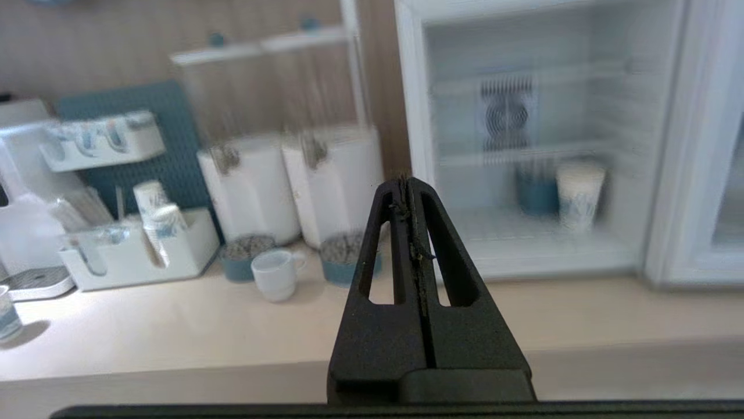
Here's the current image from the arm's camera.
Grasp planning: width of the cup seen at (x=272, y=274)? 78 mm
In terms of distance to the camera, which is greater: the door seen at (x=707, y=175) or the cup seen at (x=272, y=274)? The cup
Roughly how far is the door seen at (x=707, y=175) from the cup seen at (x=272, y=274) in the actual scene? 659 mm
